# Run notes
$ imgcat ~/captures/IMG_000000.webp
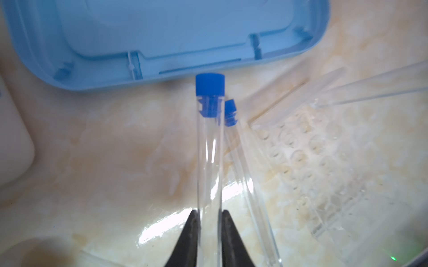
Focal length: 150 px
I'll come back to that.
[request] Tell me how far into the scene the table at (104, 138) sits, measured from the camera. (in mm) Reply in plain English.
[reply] Approximately 123 mm.
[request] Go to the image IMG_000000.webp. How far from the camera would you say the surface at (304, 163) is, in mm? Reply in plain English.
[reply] Its depth is about 151 mm.
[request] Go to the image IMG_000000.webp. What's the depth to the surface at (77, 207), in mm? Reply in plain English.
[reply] Approximately 121 mm.
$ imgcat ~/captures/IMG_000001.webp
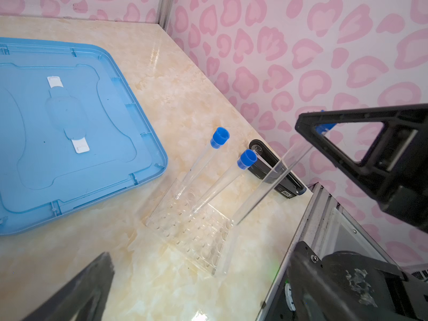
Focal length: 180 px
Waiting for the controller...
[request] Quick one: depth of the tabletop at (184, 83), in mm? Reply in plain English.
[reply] Approximately 494 mm.
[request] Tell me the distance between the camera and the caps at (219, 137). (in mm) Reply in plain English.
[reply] 192 mm from the camera.
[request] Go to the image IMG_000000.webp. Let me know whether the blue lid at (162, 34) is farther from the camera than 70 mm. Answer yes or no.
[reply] yes
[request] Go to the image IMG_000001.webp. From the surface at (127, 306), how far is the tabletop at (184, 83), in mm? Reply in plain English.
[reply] I'd say 465 mm.
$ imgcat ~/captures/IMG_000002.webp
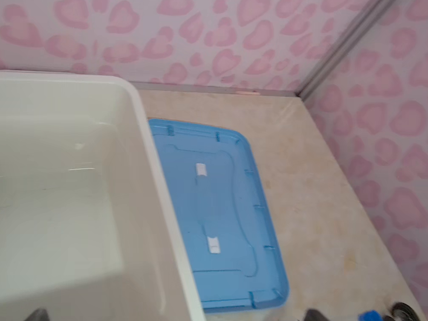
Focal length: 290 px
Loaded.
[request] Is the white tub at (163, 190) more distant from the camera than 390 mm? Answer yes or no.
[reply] no
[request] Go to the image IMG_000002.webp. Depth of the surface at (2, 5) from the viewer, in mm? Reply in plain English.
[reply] Looks like 414 mm.
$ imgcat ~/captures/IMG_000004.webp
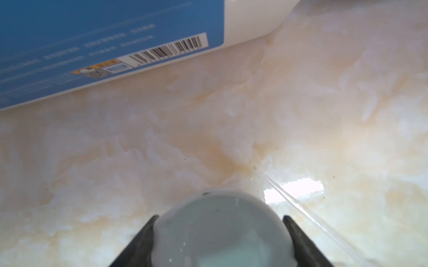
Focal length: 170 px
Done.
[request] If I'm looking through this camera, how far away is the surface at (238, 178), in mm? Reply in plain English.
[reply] Maybe 133 mm.
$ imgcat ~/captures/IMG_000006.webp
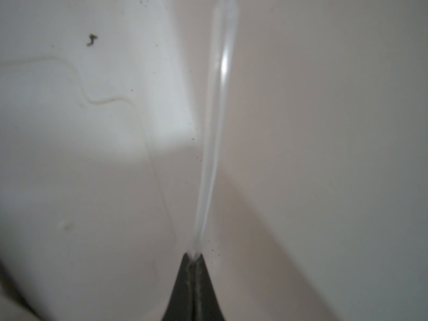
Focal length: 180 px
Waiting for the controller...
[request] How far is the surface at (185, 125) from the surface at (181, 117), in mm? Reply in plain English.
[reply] Roughly 5 mm in a straight line.
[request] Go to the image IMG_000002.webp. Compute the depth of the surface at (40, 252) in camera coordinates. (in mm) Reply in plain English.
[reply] 360 mm from the camera.
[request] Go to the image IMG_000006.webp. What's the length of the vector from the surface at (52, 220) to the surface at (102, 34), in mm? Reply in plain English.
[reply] About 83 mm apart.
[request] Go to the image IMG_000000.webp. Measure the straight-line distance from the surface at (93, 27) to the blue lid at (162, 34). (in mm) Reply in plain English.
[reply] Straight line: 51 mm.
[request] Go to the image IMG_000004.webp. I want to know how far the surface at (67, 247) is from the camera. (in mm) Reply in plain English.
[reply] Roughly 146 mm from the viewpoint.
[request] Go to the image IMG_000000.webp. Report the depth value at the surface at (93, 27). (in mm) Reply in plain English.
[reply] Estimated at 115 mm.
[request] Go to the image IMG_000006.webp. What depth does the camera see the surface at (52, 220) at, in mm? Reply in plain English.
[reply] Close to 77 mm.
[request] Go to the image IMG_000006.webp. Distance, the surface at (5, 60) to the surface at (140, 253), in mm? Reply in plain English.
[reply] About 108 mm, straight-line.
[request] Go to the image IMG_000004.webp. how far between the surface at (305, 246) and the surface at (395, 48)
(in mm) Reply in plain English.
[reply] Roughly 145 mm.
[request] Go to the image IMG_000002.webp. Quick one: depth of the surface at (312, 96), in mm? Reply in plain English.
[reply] Somewhere near 887 mm.
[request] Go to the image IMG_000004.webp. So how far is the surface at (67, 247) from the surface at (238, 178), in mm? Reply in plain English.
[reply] Roughly 145 mm in a straight line.
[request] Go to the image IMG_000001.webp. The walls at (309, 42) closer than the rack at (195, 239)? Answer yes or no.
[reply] no
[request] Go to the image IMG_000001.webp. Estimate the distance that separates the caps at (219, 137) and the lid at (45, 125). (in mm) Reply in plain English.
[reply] I'd say 278 mm.
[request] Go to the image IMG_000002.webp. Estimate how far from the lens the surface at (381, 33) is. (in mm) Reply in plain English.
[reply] Roughly 726 mm.
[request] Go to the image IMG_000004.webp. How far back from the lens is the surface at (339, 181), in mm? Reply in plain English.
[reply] The surface at (339, 181) sits about 128 mm away.
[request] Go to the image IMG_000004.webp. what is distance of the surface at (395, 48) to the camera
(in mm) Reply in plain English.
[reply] 119 mm.
